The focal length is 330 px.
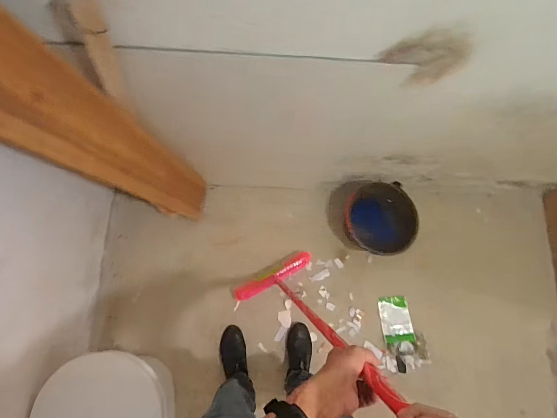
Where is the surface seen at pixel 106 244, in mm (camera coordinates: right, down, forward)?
(-706, 147, 1297)

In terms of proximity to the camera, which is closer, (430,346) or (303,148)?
(303,148)

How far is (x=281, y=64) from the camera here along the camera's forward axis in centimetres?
122.2

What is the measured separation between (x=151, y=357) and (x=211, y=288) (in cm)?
34.4

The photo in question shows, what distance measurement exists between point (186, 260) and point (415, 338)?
1018mm

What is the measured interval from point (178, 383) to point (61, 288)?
0.581m

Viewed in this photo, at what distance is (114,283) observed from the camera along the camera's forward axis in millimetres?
1296

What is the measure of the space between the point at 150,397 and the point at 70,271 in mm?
472

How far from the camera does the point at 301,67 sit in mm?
1232

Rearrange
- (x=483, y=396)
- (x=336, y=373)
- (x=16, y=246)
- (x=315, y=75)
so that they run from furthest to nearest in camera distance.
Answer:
(x=483, y=396), (x=315, y=75), (x=16, y=246), (x=336, y=373)

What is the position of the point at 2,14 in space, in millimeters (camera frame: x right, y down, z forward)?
(-384, -271, 428)

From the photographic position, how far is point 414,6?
1.013 meters

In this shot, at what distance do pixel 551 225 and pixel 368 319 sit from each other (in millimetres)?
1338

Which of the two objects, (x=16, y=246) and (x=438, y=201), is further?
(x=438, y=201)

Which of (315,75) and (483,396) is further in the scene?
(483,396)

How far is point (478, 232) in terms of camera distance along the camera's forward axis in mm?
1705

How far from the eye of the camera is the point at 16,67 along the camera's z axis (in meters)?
0.465

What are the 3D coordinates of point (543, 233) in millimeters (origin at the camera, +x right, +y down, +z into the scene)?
(1230, 116, 1669)

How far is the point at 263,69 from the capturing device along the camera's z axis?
123.5 cm

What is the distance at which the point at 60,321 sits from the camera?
994mm

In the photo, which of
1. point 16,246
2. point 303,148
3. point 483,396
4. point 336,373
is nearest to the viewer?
point 336,373

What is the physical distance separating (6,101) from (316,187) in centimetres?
111.5

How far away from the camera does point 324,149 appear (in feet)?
4.439
